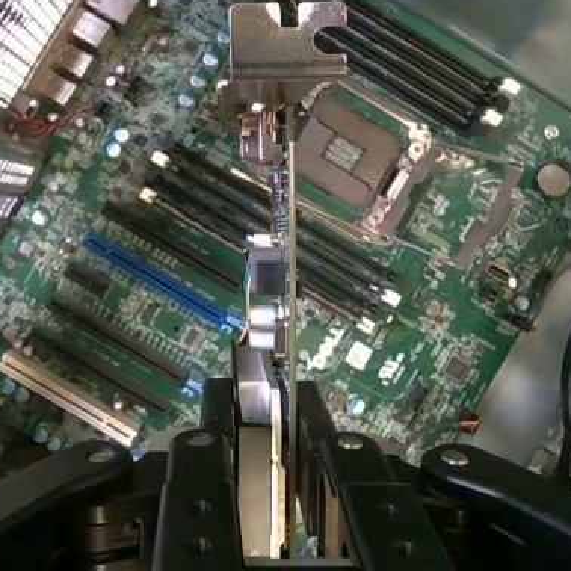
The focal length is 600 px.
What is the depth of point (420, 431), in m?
0.33
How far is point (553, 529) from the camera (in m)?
0.08
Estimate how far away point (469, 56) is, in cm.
34.0
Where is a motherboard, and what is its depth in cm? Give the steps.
Pixel: (447, 174)
Edges: (55, 133), (501, 363)
Size in pixels = √((501 − 55)² + (363 − 133)²) = 502 px
Actual size ≈ 28.7 cm
Depth = focal length × actual size / size in pixels = 600 × 28.7 / 502 = 34.3 cm
